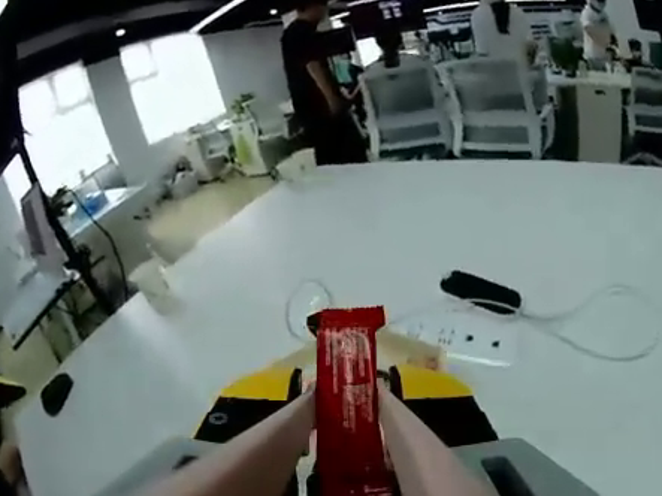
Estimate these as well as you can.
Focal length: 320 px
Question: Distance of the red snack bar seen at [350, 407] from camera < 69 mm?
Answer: No

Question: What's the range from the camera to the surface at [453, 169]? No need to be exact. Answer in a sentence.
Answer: The depth is 753 mm.

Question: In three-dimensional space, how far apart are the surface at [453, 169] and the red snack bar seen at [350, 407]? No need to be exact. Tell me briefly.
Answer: Approximately 762 mm.

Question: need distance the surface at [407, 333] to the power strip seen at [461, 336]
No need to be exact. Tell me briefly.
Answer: About 67 mm, straight-line.

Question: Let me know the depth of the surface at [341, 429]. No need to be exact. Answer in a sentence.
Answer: The surface at [341, 429] sits about 100 mm away.

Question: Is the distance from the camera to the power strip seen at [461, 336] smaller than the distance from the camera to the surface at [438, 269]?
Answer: Yes

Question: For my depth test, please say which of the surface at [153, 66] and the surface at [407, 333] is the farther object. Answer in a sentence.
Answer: I think the surface at [153, 66].

